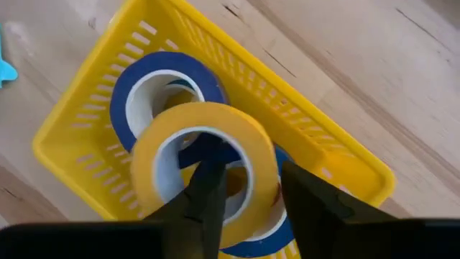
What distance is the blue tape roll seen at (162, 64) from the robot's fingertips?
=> 70 mm
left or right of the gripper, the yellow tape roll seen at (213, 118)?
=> Left
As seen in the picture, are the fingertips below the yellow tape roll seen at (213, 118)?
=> Yes
